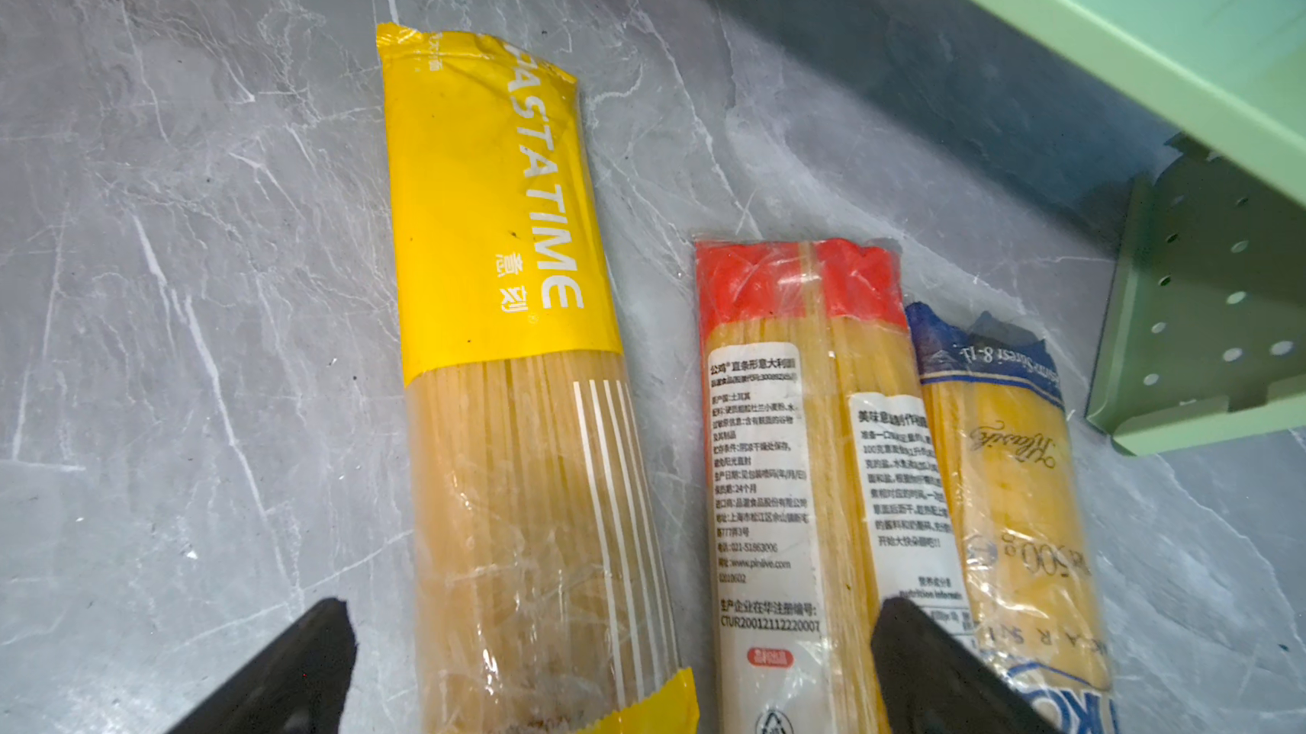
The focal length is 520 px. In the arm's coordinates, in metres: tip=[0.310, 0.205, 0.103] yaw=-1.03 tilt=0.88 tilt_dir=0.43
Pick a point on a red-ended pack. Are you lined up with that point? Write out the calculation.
Red-ended pack: pixel (778, 459)
Where the gripper would land if lowered straight down: (583, 602)
Offset right in the picture ≈ 0.066 m
Offset up in the picture ≈ 0.040 m
Picture right, in the arm's axes = (cos(yaw), sin(yaw)) = (cos(-1.03), sin(-1.03)) = (0.515, -0.857)
Picture up, in the arm's axes = (-sin(yaw), cos(yaw)) = (0.857, 0.515)
Move = offset right · picture right + offset up · picture up = 0.066 · (0.515, -0.857) + 0.040 · (0.857, 0.515) = (0.068, -0.036) m
Goal = tip + move = (0.310, 0.205) + (0.068, -0.036) = (0.378, 0.169) m
Distance to move = √(0.068² + (-0.036)²) = 0.077 m
Lined up (within 0.02 m)? 0.077 ≥ 0.02, so no
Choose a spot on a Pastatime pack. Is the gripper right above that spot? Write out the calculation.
Pastatime pack: pixel (509, 286)
Where the gripper would land if lowered straight down: (583, 602)
Offset right in the picture ≈ -0.029 m
Offset up in the picture ≈ 0.095 m
Picture right, in the arm's axes = (cos(yaw), sin(yaw)) = (cos(-1.03), sin(-1.03)) = (0.515, -0.857)
Picture up, in the arm's axes = (-sin(yaw), cos(yaw)) = (0.857, 0.515)
Move = offset right · picture right + offset up · picture up = -0.029 · (0.515, -0.857) + 0.095 · (0.857, 0.515) = (0.066, 0.074) m
Goal = tip + move = (0.310, 0.205) + (0.066, 0.074) = (0.376, 0.279) m
Distance to move = √(0.066² + 0.074²) = 0.099 m
Lined up (within 0.02 m)? 0.099 ≥ 0.02, so no
